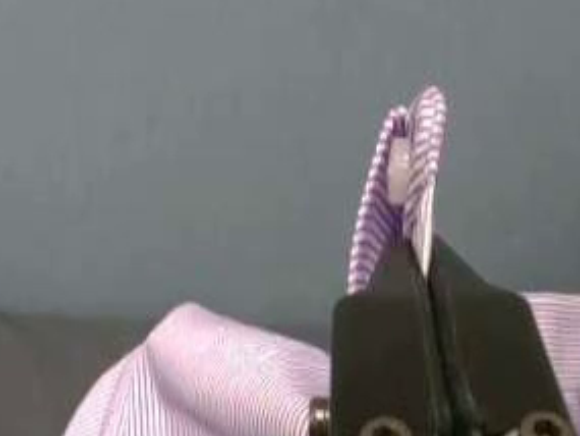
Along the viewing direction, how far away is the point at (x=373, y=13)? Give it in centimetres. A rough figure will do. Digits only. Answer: 56
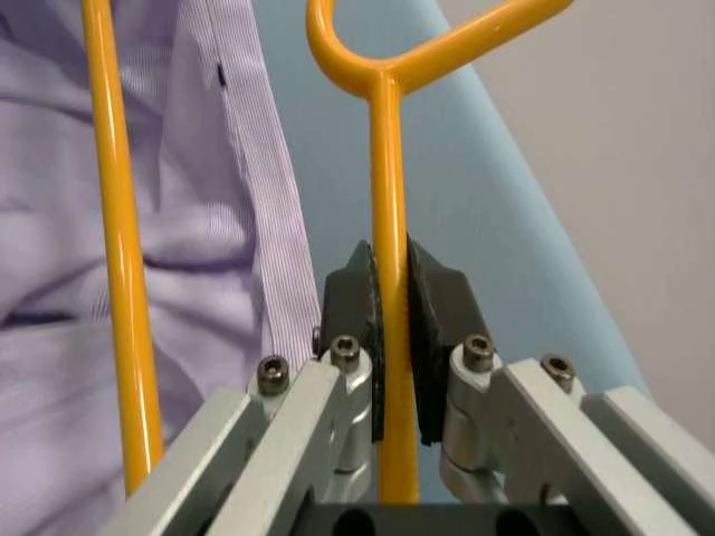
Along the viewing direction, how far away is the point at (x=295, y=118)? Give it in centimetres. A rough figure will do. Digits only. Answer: 64
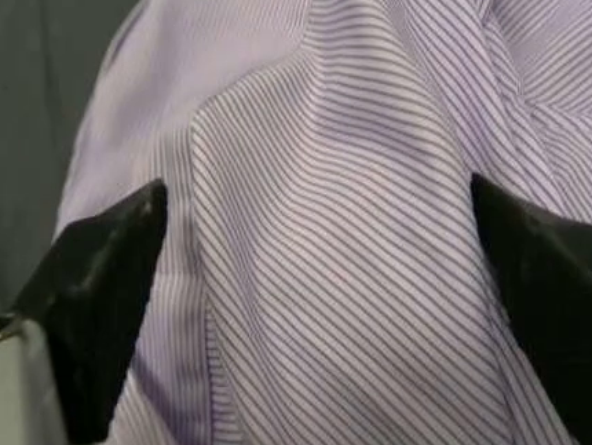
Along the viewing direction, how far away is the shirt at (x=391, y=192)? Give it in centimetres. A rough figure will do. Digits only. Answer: 14
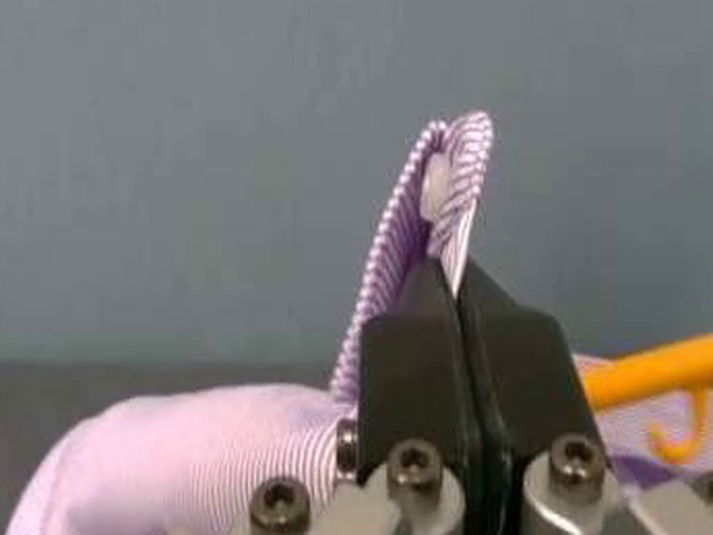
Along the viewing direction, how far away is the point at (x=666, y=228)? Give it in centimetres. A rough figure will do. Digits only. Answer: 67
